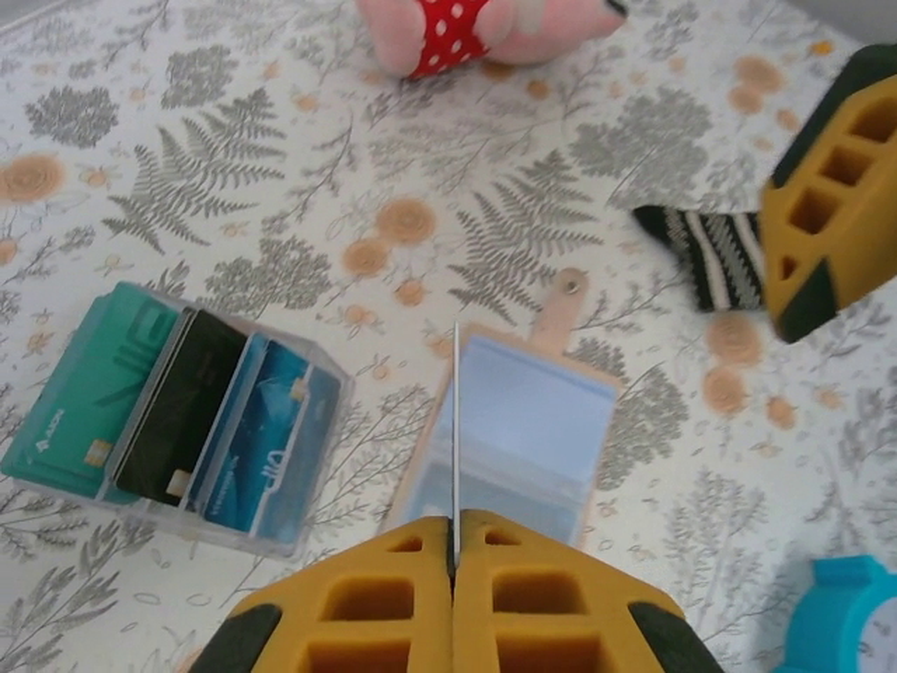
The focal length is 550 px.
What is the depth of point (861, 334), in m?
0.39
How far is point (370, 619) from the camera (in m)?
0.07
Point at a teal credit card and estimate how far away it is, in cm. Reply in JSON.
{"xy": [73, 426], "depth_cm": 24.0}
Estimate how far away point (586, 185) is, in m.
0.41
